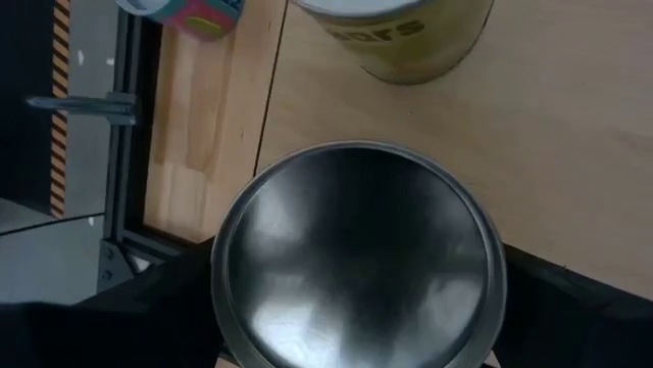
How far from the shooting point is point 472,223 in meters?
0.083

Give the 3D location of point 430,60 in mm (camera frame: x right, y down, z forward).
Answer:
(37, -46, 121)

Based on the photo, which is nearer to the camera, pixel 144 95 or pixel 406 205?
pixel 406 205

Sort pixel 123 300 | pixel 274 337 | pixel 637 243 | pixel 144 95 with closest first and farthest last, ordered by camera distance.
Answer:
pixel 123 300, pixel 274 337, pixel 637 243, pixel 144 95

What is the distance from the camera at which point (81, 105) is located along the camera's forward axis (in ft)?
0.792

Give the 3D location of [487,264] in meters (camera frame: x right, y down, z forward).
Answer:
(0.039, 0.019, 0.081)

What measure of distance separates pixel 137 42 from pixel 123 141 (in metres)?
0.076

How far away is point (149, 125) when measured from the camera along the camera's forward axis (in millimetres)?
269

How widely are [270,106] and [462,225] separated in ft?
0.444

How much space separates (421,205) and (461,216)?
10 millimetres

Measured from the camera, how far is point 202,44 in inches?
9.78

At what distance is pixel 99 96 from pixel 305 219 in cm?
27.9

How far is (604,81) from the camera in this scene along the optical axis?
137 millimetres

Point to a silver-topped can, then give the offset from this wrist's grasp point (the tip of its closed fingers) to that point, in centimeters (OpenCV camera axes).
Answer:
(357, 257), offset (-0.2, 0.0, -1.8)

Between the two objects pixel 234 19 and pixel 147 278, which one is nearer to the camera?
pixel 147 278

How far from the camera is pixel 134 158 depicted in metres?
0.267

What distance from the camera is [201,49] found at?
0.249 metres

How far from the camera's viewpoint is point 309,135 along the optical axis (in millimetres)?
182
